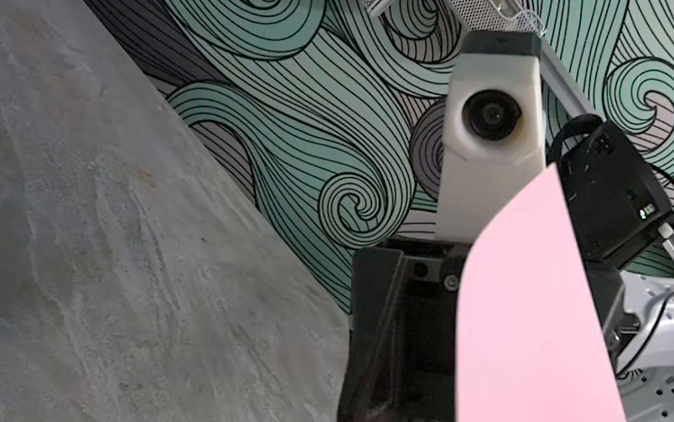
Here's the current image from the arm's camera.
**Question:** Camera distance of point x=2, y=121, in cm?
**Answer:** Somewhere near 56.8 cm.

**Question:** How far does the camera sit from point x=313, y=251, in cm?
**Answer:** About 86.3 cm.

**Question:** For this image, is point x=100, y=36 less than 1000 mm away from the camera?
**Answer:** Yes.

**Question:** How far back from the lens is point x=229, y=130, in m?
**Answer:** Maybe 0.852 m.

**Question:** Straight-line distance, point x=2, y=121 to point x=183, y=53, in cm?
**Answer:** Just about 31.4 cm.

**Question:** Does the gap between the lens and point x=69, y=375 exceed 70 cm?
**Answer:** No.

